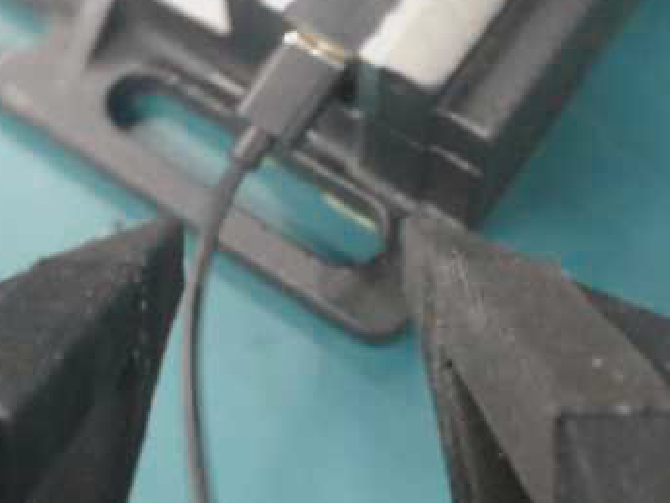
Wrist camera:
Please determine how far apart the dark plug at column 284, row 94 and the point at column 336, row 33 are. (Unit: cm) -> 1.6 centimeters
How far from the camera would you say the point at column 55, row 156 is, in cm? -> 31.6 centimeters
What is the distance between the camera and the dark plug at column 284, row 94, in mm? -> 254 millimeters
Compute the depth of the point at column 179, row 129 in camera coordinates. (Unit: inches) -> 12.5 inches
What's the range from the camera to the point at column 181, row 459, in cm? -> 27.5 centimeters
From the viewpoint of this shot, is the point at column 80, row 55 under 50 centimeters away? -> yes
